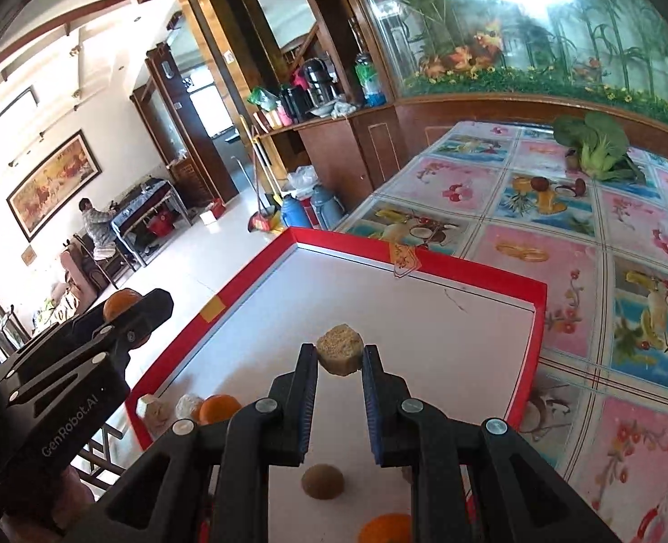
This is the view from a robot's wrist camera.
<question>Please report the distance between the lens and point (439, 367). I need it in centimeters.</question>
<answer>16.6</answer>
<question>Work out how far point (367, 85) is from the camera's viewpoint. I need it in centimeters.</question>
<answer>119.2</answer>
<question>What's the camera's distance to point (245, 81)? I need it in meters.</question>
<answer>1.574</answer>
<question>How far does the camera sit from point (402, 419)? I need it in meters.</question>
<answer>0.072</answer>
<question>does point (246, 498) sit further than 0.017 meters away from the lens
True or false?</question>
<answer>true</answer>
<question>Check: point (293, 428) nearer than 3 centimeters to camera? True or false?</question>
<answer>false</answer>
